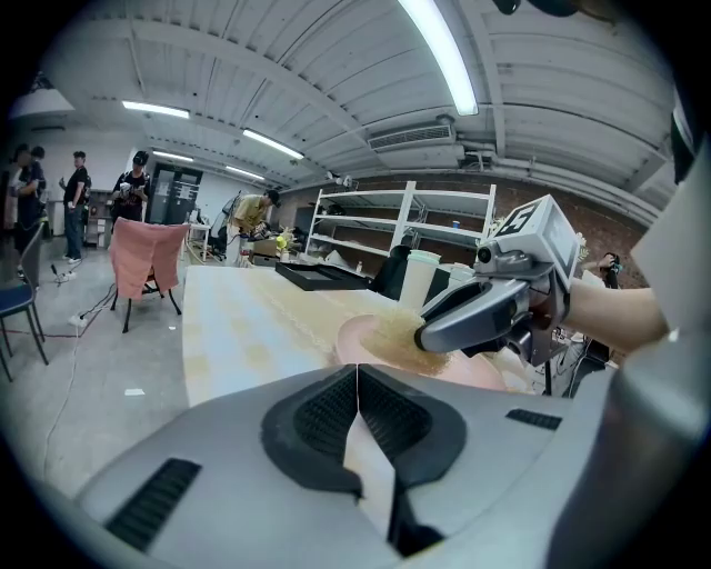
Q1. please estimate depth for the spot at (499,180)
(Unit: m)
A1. 1.685 m

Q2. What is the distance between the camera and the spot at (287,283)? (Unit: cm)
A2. 48.2 cm

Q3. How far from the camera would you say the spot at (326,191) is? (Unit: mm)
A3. 3785 mm

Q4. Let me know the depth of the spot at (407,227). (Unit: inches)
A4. 80.0 in

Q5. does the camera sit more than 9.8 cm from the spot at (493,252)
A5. yes

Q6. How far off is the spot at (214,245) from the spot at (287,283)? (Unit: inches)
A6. 176.7 in

